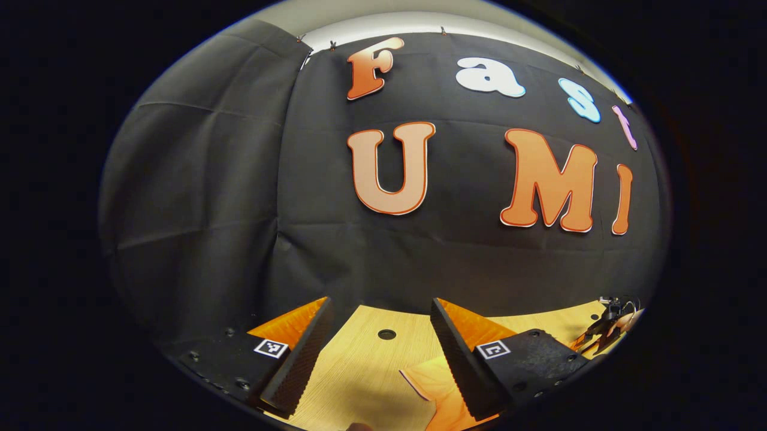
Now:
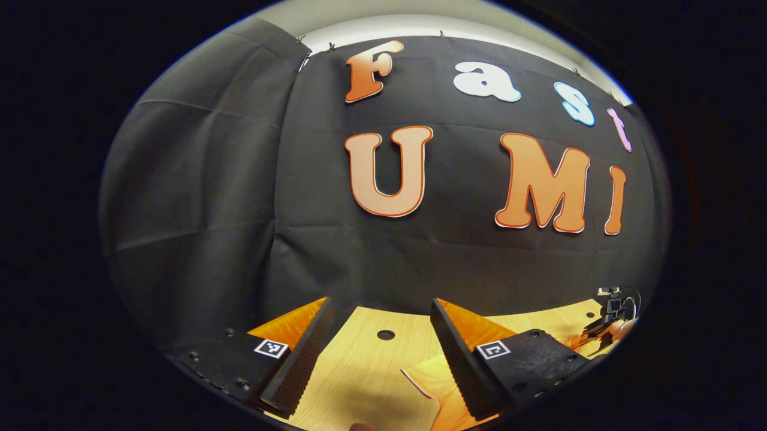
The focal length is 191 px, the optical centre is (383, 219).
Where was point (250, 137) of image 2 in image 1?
[252, 136]
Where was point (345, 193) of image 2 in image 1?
[348, 190]
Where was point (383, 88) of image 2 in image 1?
[384, 85]
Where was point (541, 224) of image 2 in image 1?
[548, 222]
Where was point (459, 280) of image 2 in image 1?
[463, 280]
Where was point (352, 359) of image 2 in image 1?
[351, 359]
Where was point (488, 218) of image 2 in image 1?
[492, 216]
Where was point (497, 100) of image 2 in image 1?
[501, 95]
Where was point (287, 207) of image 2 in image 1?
[290, 205]
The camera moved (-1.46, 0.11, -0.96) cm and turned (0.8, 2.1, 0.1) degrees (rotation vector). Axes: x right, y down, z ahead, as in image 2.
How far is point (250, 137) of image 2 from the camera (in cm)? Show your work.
Same point in image 1: (252, 136)
Lens distortion: too large to triangulate
Estimated depth ≈ 49.7 cm
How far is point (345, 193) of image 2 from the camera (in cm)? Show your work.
Same point in image 1: (348, 190)
Lens distortion: small
Without the rotation = (348, 190) rotated by (-0.8, -2.1, -0.1) degrees = (341, 193)
Parallax in x = 341 − 345 = -4 px, too small to triangulate
Estimated depth ≈ 66.5 cm
